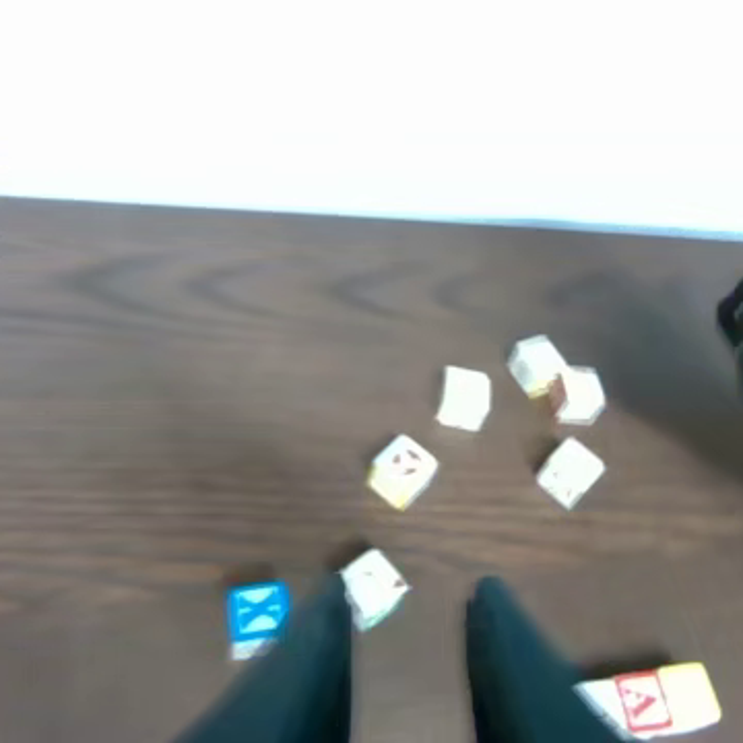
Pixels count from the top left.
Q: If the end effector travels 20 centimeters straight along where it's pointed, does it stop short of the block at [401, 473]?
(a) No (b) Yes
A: b
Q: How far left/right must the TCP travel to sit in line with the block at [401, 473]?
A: left: 0.5 centimeters
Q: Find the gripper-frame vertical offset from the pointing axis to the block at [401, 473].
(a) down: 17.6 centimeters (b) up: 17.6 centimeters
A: a
